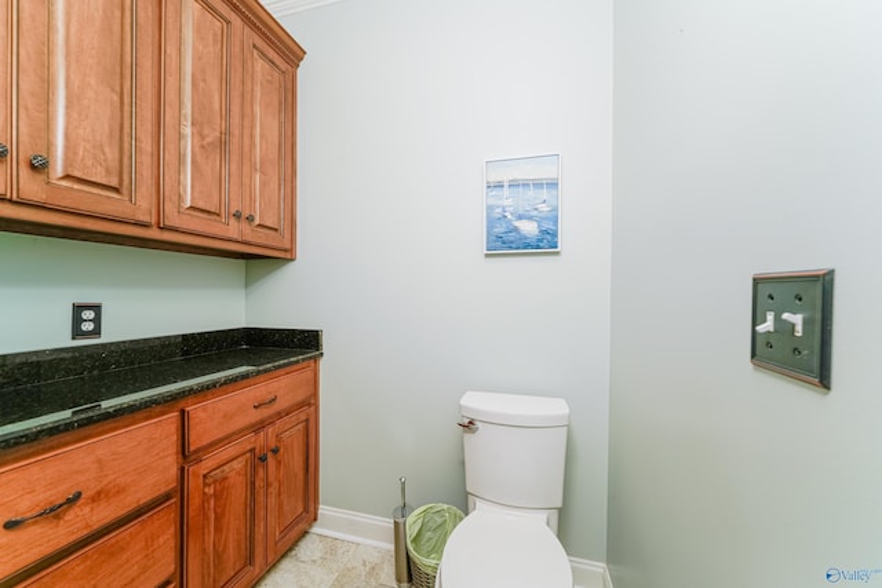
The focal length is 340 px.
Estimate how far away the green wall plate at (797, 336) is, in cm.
46.4
